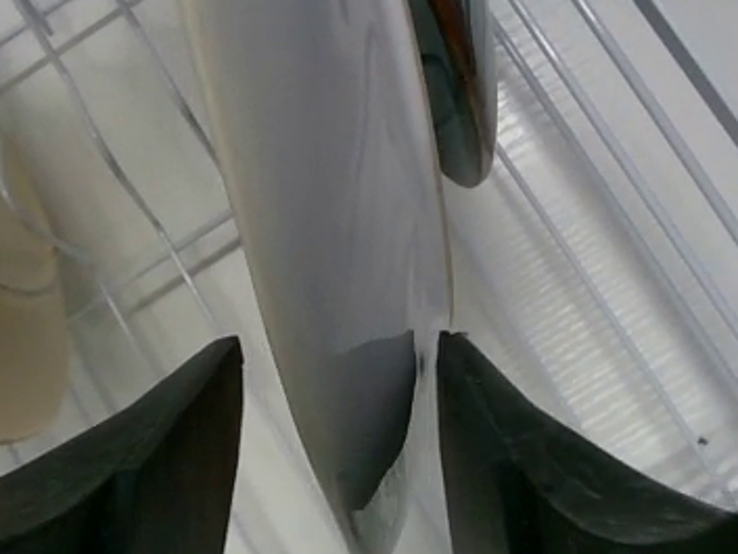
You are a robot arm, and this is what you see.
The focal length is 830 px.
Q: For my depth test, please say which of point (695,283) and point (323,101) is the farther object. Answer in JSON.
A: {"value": "point (695,283)"}
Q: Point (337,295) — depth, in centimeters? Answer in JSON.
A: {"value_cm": 12.2}
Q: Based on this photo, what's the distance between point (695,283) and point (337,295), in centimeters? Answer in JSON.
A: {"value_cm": 21.6}
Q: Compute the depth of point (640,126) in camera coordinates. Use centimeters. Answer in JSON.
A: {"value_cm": 30.7}
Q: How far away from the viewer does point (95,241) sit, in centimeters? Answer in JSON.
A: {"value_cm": 32.9}
